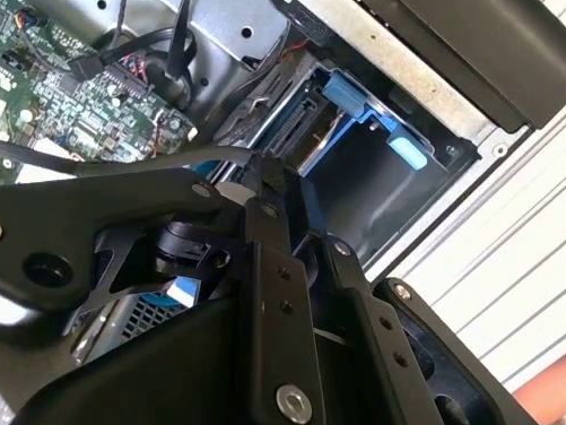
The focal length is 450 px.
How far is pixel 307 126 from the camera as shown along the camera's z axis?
0.176 meters

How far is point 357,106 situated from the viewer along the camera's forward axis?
0.163m

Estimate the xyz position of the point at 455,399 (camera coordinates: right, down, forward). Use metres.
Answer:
(0.037, 0.040, 0.098)

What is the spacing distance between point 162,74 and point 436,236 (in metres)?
0.244

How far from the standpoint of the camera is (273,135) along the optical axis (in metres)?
0.180

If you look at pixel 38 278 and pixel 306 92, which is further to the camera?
pixel 306 92

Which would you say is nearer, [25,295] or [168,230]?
[25,295]

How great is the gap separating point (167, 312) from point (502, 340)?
0.306 m

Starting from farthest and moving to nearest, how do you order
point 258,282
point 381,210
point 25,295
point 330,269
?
point 381,210
point 330,269
point 258,282
point 25,295

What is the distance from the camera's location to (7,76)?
289mm

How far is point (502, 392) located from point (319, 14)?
0.382ft

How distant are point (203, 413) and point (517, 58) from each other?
145mm

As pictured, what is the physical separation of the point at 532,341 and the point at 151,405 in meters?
0.434

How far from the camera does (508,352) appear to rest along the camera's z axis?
0.415 meters

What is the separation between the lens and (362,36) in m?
0.145

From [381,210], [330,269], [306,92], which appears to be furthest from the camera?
[381,210]

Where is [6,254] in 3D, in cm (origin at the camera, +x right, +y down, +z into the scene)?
(-4.1, 0.6, 6.4)

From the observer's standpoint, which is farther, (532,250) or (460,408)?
(532,250)

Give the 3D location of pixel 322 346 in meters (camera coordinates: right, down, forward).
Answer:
(0.008, 0.026, 0.088)

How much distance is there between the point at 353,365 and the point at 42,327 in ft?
0.181

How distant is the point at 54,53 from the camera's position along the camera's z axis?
284 mm

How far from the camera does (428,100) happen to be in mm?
154

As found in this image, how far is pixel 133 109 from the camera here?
11.78 inches
